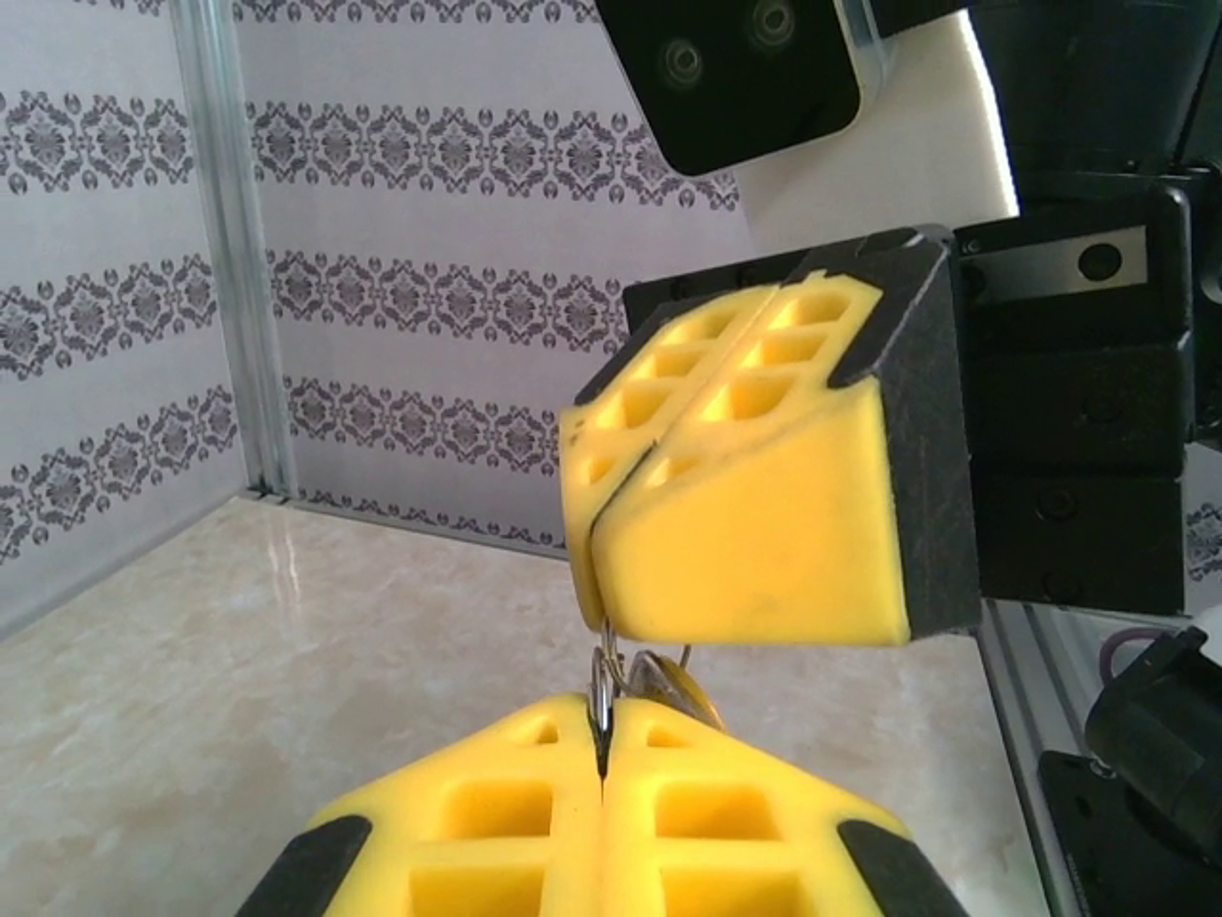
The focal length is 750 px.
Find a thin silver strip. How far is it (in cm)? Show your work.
Position in the image: (205, 33)
Edges: (211, 251), (262, 243)
Size in the image = sqrt((262 - 211)**2 + (251 - 243)**2) = 52 px
Actual size ~ 4.8 cm
Distance = focal length * actual size / size in the image = 750 * 4.8 / 52 = 69.2 cm
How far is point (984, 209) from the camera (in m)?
0.131
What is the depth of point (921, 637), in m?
0.096
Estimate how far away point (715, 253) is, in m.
0.630
